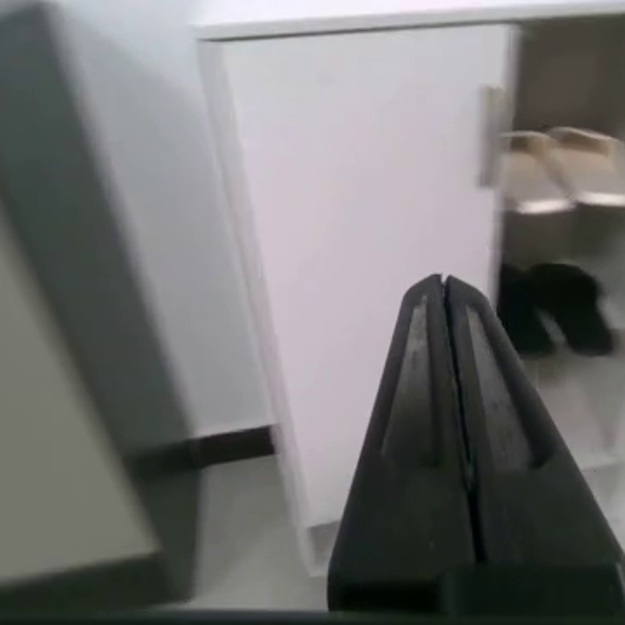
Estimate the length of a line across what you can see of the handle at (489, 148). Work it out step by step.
True size ≈ 8.1 cm
Endpoints: (488, 186), (492, 86)
Size in the image = √((492 − 488)² + (186 − 86)²) = 100 px
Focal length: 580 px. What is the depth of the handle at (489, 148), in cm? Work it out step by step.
Distance from the camera = focal length × true size ÷ size in the image = 580 × 8.1 ÷ 100 = 47.0 cm
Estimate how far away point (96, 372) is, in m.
0.569
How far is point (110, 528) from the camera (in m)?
0.656
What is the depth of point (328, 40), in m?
0.407
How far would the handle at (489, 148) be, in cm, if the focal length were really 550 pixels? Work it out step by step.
Distance from the camera = focal length × true size ÷ size in the image = 550 × 8.1 ÷ 100 = 44.5 cm
